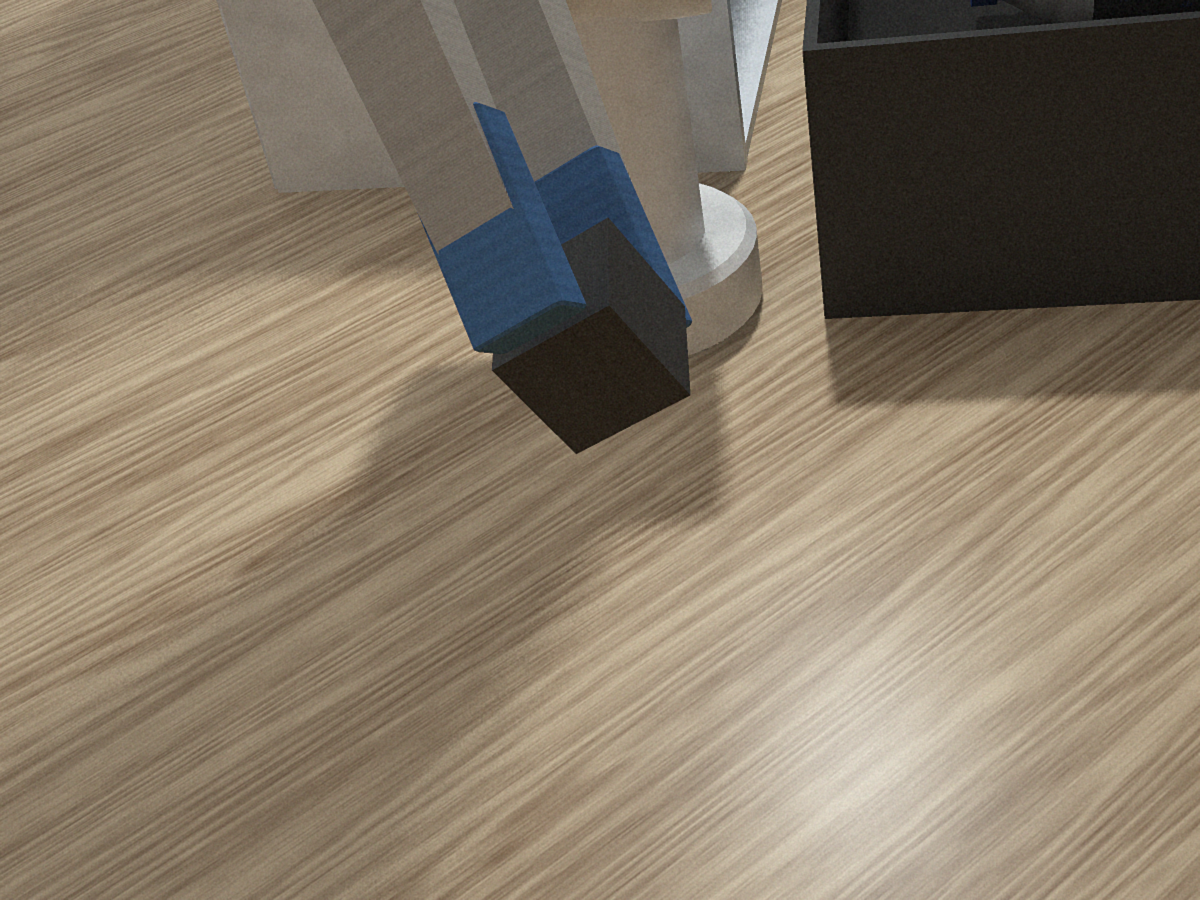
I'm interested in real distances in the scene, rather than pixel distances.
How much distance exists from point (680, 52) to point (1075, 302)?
0.188m

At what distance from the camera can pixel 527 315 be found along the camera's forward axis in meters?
0.242

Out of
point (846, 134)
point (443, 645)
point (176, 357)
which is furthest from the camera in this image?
point (176, 357)

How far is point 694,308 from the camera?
656 millimetres

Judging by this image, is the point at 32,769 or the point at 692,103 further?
the point at 692,103

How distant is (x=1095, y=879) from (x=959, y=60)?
302 millimetres

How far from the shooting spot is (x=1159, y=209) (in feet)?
2.060

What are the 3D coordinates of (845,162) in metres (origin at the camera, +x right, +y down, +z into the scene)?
(0.095, -0.111, 0.633)

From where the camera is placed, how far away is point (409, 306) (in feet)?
2.420

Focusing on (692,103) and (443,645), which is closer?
(443,645)

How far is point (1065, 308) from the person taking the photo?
66.0 centimetres

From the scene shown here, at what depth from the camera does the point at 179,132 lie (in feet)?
3.023

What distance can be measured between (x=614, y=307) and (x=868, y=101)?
1.297ft

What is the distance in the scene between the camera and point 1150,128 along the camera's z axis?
60.8 centimetres

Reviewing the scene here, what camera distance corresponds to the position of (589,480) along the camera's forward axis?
620 mm

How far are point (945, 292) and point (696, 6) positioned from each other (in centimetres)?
15.8

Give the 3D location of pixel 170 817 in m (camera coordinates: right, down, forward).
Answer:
(-0.136, 0.116, 0.518)

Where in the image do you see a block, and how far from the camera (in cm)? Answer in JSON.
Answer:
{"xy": [604, 346], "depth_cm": 25.3}
